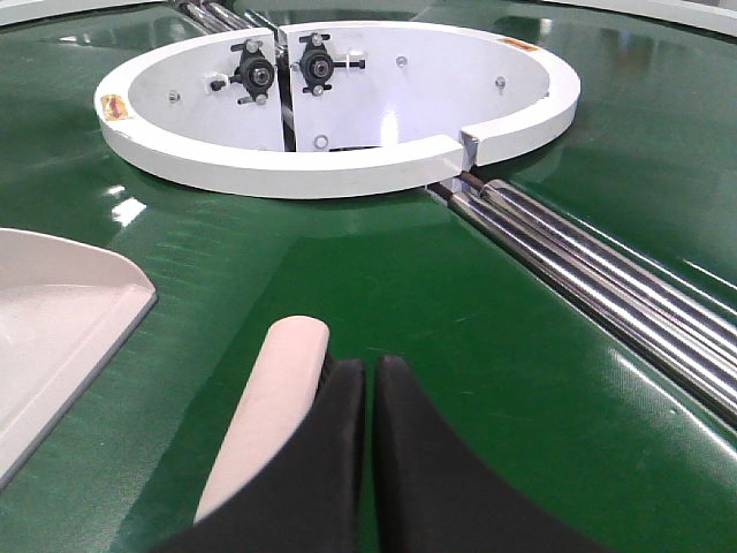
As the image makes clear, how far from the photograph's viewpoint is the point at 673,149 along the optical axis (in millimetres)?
689

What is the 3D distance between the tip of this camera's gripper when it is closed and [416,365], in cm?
27.1

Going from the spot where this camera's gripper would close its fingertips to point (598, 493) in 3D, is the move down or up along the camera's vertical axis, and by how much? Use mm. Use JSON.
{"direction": "down", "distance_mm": 96}

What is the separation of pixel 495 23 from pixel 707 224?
835 millimetres

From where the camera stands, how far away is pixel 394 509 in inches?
4.38

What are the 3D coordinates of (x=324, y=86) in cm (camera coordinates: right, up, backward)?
(-8.2, 31.9, -106.0)

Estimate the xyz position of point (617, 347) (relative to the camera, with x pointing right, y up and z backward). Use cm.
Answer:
(17.4, -6.2, -40.1)

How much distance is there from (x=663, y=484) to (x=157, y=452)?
0.926 ft

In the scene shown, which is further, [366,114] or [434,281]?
[366,114]

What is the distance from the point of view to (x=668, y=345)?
409 mm

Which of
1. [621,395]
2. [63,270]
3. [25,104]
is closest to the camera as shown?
[621,395]

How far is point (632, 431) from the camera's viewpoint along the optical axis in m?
0.340

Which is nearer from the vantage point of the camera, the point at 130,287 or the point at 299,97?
the point at 130,287

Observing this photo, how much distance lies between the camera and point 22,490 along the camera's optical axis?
0.312 meters

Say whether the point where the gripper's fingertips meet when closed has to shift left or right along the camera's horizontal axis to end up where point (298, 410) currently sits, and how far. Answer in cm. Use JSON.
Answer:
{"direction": "left", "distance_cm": 3.5}

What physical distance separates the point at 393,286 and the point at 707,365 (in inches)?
8.92

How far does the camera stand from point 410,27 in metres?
1.022

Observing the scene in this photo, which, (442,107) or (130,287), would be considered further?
(442,107)

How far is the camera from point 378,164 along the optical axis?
55.7cm

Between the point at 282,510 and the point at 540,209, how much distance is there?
53.5cm

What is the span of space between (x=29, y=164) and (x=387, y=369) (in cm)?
66.1

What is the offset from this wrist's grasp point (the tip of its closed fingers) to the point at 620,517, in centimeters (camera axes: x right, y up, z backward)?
(12.9, -10.4, -17.6)

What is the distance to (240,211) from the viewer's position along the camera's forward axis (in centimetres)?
55.2

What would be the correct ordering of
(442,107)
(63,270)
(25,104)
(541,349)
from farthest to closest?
(442,107)
(25,104)
(63,270)
(541,349)

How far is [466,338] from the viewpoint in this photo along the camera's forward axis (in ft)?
1.340

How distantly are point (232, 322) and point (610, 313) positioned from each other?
285 mm

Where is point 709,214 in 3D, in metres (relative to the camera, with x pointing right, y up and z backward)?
(0.332, 0.043, -0.561)
